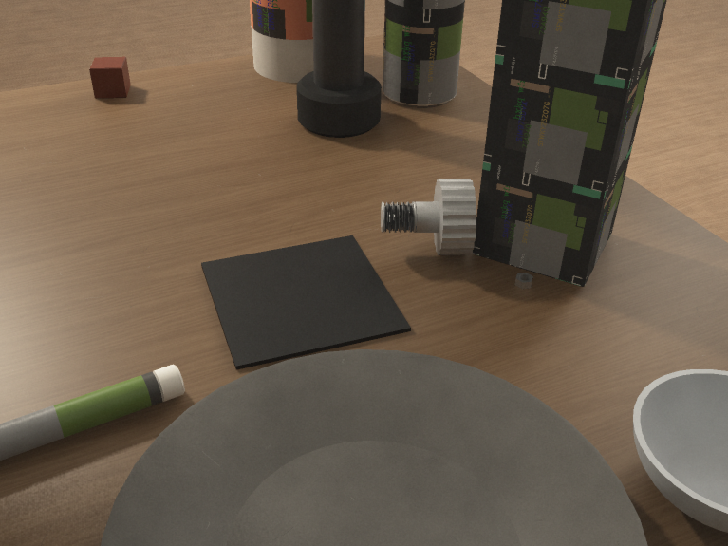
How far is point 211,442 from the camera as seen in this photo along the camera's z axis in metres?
0.359

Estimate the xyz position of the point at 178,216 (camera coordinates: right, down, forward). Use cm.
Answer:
(-12.5, -3.9, 54.0)

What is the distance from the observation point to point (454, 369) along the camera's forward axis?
0.392m

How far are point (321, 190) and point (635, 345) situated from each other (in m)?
0.244

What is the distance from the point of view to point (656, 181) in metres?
2.271

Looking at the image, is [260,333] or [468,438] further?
[260,333]

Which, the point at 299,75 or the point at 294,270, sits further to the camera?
the point at 299,75

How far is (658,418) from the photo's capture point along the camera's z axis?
37.3 centimetres

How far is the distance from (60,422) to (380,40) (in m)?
0.572

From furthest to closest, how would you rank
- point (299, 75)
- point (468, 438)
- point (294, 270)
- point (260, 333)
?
1. point (299, 75)
2. point (294, 270)
3. point (260, 333)
4. point (468, 438)

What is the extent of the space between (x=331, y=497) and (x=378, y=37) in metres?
0.592

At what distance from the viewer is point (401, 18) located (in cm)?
64.6

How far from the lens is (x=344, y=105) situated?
621mm

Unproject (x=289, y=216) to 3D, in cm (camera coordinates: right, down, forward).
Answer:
(-5.1, -3.9, 54.3)

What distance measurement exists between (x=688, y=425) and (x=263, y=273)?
0.249 m

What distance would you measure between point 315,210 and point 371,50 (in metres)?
0.310

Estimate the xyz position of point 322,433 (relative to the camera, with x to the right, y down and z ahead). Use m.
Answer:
(-0.020, 0.075, 0.375)

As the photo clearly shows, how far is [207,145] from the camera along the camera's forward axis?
0.625 metres

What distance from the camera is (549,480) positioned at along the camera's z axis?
348mm

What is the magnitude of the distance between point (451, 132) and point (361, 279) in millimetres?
221

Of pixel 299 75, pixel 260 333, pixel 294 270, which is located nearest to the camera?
pixel 260 333

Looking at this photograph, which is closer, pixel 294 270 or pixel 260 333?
pixel 260 333

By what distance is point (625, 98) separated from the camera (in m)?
0.411
